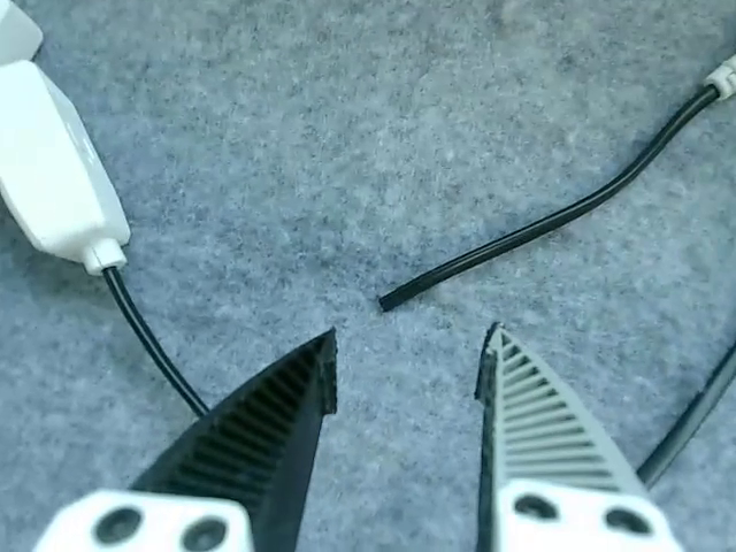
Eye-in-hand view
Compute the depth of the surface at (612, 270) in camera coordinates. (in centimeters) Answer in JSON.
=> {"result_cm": 15.9}
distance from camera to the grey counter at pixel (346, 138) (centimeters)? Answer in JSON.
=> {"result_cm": 16.2}
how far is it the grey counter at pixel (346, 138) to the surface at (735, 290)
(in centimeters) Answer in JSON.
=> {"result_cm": 12.8}
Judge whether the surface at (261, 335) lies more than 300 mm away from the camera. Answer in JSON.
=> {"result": false}
